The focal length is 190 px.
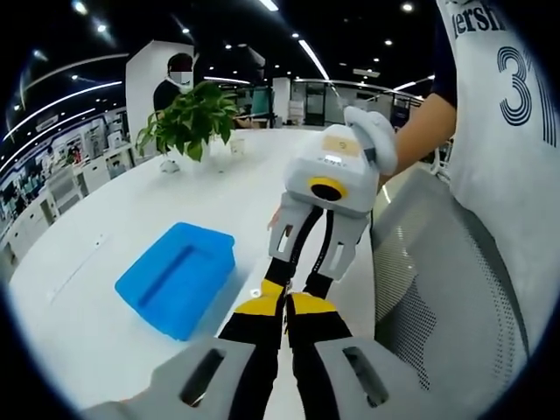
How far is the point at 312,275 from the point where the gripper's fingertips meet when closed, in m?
0.05

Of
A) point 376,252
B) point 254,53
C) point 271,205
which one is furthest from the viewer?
point 254,53

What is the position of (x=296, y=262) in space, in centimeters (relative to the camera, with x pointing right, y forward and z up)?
(1.2, 16.9, -4.8)

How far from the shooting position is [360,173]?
0.11 meters

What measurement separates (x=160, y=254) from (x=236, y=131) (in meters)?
1.62

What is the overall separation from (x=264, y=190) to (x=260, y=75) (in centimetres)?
180.1

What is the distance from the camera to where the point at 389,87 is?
4.31m

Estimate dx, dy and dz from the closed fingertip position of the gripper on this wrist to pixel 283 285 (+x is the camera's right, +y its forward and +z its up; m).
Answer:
(-0.004, 0.043, -0.009)

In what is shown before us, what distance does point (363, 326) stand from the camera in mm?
186

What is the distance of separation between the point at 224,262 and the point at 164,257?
11.4 centimetres

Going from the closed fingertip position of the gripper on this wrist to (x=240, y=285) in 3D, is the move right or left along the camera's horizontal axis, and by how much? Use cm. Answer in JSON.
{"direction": "left", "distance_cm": 6.6}

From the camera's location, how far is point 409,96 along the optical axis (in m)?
4.11

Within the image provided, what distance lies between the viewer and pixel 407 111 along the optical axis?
4180mm

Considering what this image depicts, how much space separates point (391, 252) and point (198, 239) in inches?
13.89

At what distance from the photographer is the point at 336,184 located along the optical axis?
4.64 inches

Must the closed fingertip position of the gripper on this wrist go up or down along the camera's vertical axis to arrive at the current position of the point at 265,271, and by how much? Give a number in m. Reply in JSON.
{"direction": "down", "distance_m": 0.035}

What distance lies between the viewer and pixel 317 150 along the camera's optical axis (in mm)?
119

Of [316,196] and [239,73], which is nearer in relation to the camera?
[316,196]

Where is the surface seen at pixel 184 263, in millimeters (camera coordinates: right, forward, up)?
(-168, 273, -90)

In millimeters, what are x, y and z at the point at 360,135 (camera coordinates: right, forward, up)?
(58, 123, 57)

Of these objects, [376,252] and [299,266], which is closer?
[299,266]

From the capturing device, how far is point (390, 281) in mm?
268

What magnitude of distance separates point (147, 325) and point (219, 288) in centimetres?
13.0

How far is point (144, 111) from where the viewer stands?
95.25 inches

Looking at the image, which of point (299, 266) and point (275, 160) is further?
point (275, 160)

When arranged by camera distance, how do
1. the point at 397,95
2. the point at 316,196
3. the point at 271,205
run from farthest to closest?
the point at 397,95
the point at 271,205
the point at 316,196

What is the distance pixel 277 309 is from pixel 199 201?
43.4 cm
